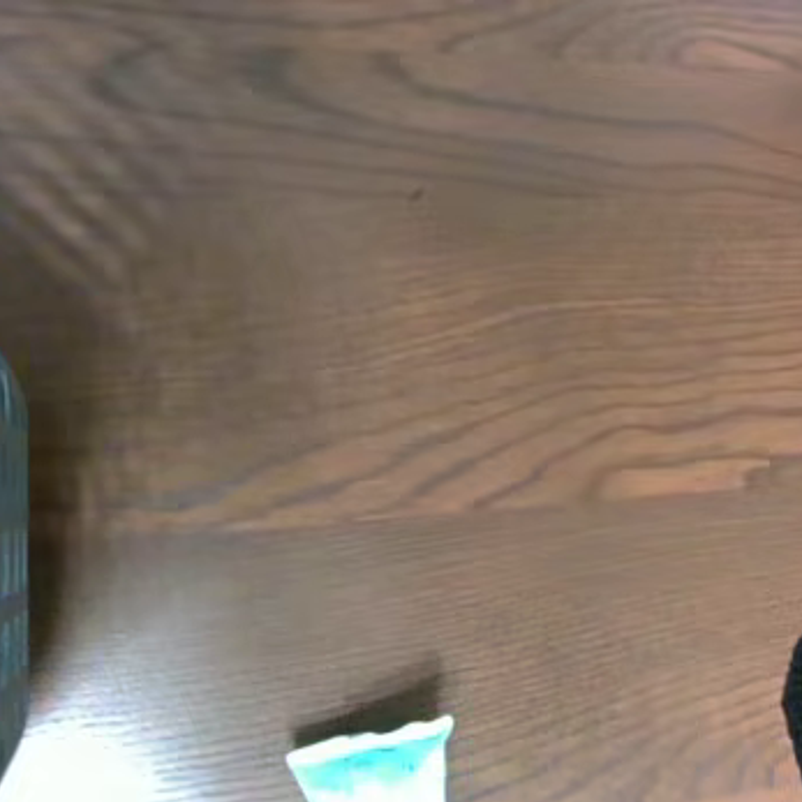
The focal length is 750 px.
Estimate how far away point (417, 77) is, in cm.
46.7
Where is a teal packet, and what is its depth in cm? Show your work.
Position in the image: (370, 775)
Endpoints: (294, 774), (444, 774)
Size in pixels = 444 − 294 = 150 px
Real size ≈ 7.7 cm
Depth = focal length × real size / size in pixels = 750 × 7.7 / 150 = 38.5 cm
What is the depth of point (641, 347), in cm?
47.0
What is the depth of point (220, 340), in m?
0.422
